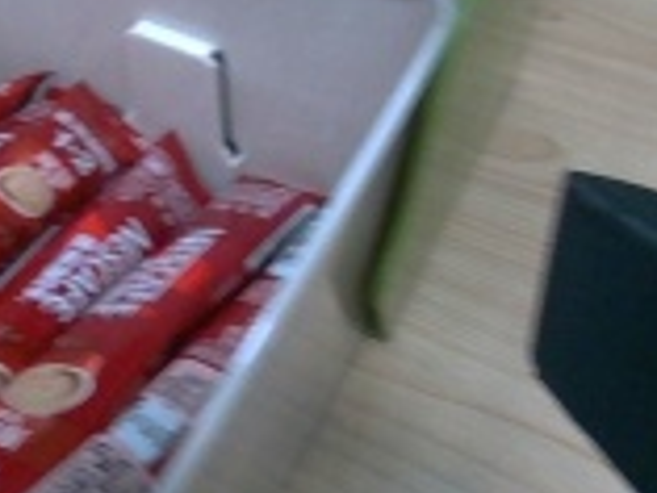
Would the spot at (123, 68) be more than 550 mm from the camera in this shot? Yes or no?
no
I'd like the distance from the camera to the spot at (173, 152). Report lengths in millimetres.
235 mm
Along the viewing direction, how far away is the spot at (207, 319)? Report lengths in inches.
7.4 in
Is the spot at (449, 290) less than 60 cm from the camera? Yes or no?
yes
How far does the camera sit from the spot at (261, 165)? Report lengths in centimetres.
23.7 cm
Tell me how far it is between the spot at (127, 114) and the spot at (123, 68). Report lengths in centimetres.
1.4 cm
